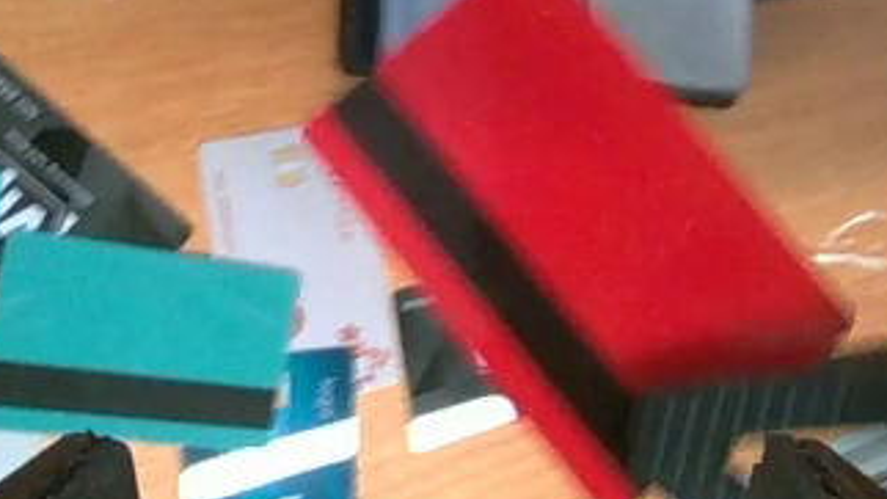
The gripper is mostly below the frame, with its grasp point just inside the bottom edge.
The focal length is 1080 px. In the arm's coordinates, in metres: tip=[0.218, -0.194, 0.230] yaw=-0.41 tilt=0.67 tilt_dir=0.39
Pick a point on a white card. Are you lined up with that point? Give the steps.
White card: at (274, 205)
Going straight down, the gripper lands at: (47, 241)
Gap right in the picture ≈ 0.065 m
Gap up in the picture ≈ 0.009 m
Picture right, in the arm's axes = (cos(yaw), sin(yaw)) = (cos(-0.41), sin(-0.41)) = (0.917, -0.399)
Picture up, in the arm's axes = (-sin(yaw), cos(yaw)) = (0.399, 0.917)
Move = gap right × picture right + gap up × picture up = 0.065 × (0.917, -0.399) + 0.009 × (0.399, 0.917) = (0.063, -0.018) m
Target = tip + move = (0.218, -0.194) + (0.063, -0.018) = (0.281, -0.212) m
Distance to move = √(0.063² + (-0.018)²) = 0.066 m
Lined up (within 0.02 m)? 0.066 ≥ 0.02, so no
